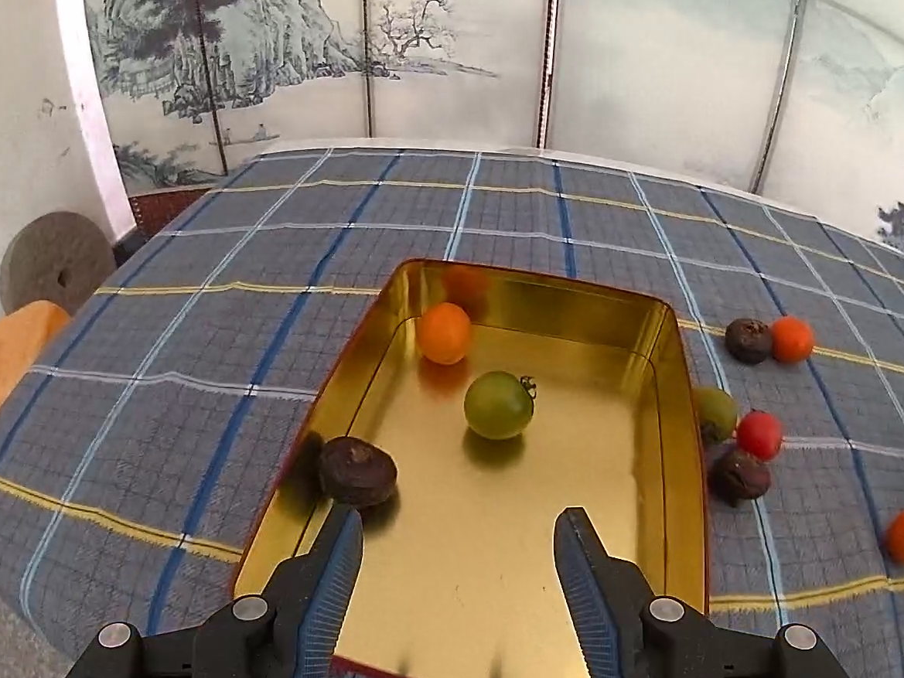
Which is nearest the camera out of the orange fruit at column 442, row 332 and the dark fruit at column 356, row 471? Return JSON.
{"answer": "dark fruit"}
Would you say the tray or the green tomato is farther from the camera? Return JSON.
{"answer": "green tomato"}
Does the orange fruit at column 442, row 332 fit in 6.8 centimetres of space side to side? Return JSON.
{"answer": true}
